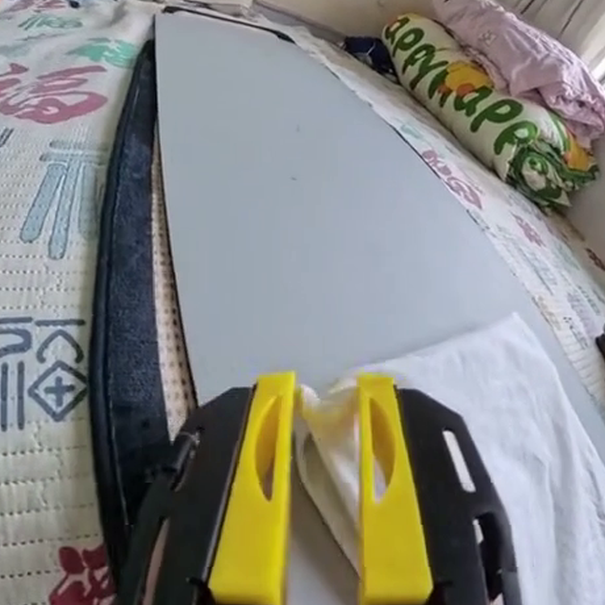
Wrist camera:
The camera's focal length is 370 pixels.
Prompt: Distance of pixel (82, 507) from camera < 40 cm?
Response: Yes.

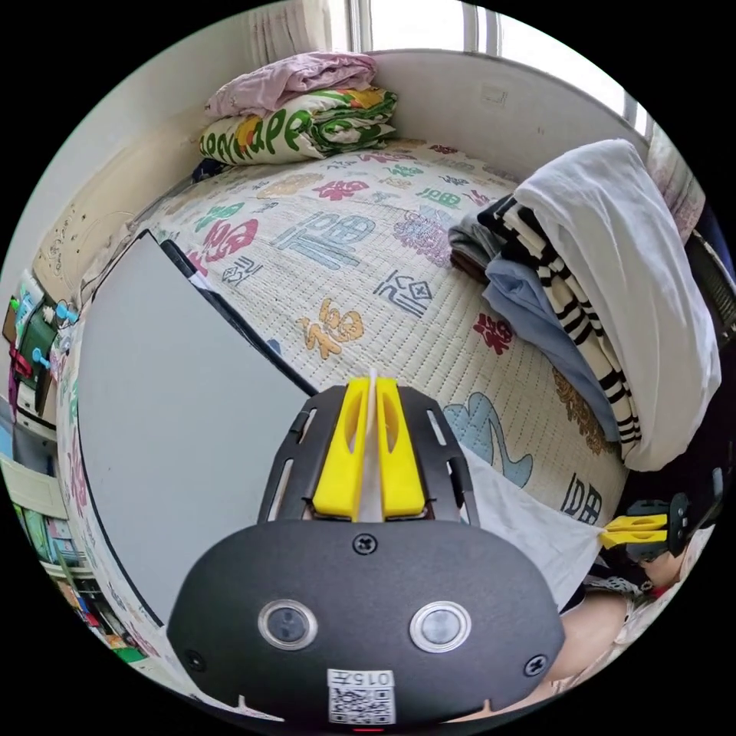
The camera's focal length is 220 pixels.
Prompt: Distance of pixel (346, 234) from camera < 90 cm?
Response: Yes.

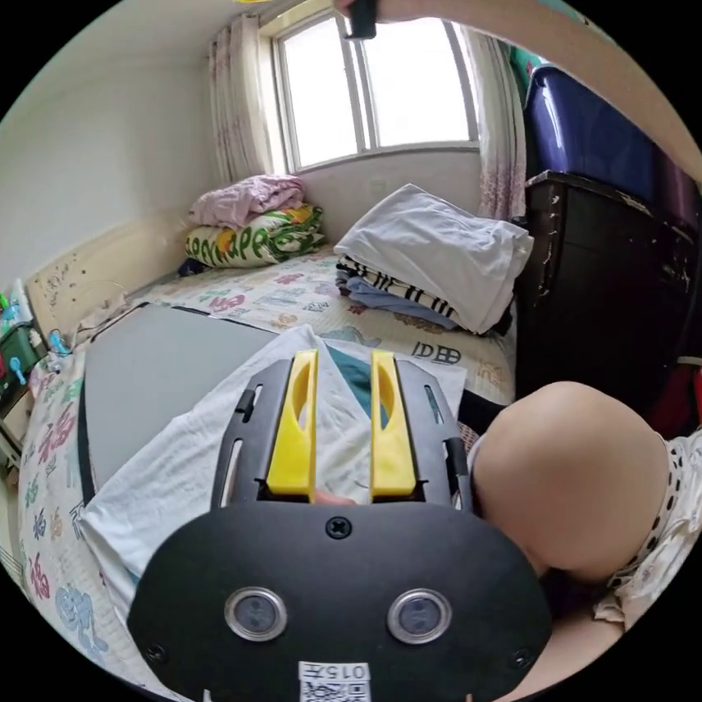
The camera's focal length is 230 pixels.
Prompt: Distance of pixel (189, 299) from camera < 200 cm?
Response: Yes.

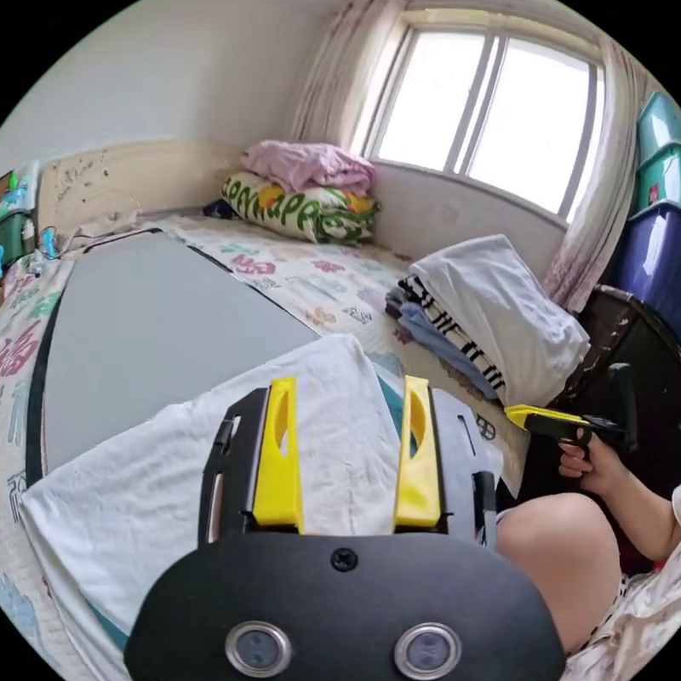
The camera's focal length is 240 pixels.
Prompt: Distance of pixel (178, 328) from camera < 100 cm?
Response: Yes.

